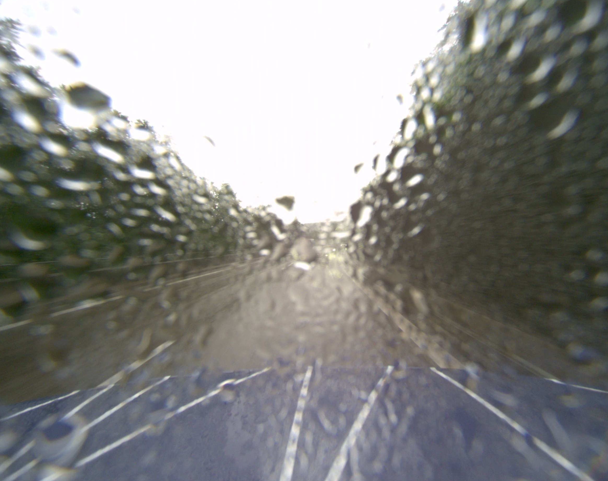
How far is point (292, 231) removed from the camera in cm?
6571

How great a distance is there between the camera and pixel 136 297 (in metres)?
8.52

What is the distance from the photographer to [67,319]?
6.09 m

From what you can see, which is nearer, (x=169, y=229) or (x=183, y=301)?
(x=183, y=301)

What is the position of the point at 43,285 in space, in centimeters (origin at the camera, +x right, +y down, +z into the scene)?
(-768, 134, 722)

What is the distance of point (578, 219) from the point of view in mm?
2989

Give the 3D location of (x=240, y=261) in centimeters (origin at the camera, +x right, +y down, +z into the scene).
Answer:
(-621, 203, 2338)

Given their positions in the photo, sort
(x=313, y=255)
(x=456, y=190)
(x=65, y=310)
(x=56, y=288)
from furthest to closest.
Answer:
1. (x=313, y=255)
2. (x=56, y=288)
3. (x=65, y=310)
4. (x=456, y=190)

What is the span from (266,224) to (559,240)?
5688 cm

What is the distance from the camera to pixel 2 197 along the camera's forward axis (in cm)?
1108

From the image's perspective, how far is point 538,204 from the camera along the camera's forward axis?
3.62 metres

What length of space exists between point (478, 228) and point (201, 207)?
1298 inches

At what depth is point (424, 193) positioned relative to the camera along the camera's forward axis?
328 inches

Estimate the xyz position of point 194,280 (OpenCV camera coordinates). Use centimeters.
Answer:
(-565, 207, 1248)

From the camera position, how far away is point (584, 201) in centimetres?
299

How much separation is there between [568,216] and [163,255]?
36.1 m

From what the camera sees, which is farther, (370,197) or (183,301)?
(370,197)

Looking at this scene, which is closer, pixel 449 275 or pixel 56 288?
pixel 449 275

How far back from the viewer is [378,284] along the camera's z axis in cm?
877

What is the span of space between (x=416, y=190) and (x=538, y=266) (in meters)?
6.52

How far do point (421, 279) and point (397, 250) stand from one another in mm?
2929

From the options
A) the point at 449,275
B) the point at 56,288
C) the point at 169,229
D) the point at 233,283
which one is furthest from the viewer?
the point at 169,229

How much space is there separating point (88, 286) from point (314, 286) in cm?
802
